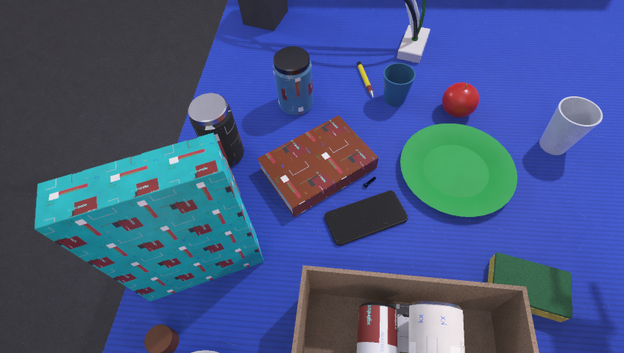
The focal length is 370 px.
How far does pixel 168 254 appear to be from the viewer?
1.709 feet

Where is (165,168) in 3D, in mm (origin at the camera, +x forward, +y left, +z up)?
(417, 164, 9)

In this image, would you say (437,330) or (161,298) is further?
(161,298)

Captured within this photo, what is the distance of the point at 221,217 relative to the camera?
0.49 metres

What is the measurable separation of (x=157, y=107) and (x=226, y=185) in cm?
180.4

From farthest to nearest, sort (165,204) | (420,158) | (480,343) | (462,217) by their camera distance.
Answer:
(420,158), (462,217), (480,343), (165,204)

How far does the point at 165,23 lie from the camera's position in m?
2.44

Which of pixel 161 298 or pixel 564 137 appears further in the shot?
pixel 564 137

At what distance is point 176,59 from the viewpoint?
2.24 m

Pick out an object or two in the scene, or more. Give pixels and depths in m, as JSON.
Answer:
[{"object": "cylinder", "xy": [161, 340], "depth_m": 0.563}, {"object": "cup", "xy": [566, 129], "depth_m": 0.681}, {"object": "phone", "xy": [365, 218], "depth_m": 0.684}, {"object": "jar", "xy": [293, 80], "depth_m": 0.746}]

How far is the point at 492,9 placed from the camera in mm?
1013

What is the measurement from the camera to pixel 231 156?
73.9cm

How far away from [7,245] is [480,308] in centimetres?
190.6

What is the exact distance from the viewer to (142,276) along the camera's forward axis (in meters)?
0.55

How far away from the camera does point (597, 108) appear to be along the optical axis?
680mm

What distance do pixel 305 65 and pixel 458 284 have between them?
482mm

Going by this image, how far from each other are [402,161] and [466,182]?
128 millimetres

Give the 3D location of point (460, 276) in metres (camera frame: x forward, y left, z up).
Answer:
(0.626, -0.249, -0.169)
